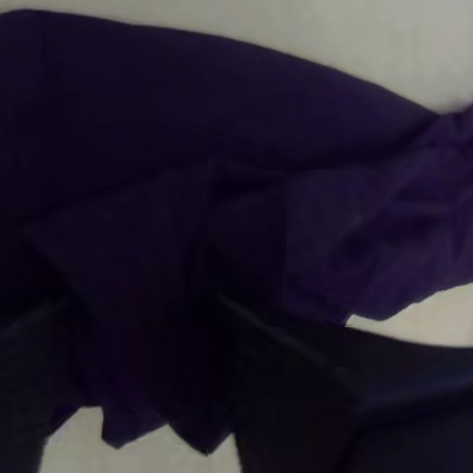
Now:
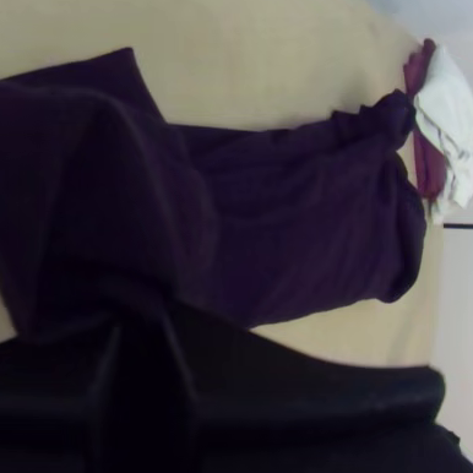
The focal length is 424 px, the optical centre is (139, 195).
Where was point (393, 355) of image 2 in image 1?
out of view
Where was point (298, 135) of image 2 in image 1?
[461, 117]
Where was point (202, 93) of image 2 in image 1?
[398, 65]
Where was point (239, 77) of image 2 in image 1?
[420, 52]
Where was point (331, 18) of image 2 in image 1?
[471, 0]
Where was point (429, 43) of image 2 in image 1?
out of view
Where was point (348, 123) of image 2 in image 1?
out of view
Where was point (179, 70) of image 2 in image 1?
[384, 38]
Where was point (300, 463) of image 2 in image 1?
on the gripper
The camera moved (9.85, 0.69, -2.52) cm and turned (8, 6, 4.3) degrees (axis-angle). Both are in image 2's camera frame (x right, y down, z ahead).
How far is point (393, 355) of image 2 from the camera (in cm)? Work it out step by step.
Match in image 1: out of view, so can't triangulate
Estimated depth ≈ 53.3 cm
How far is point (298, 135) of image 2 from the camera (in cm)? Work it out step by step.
Match in image 1: (461, 117)
Lens distortion: too large to triangulate
Estimated depth ≈ 32.5 cm
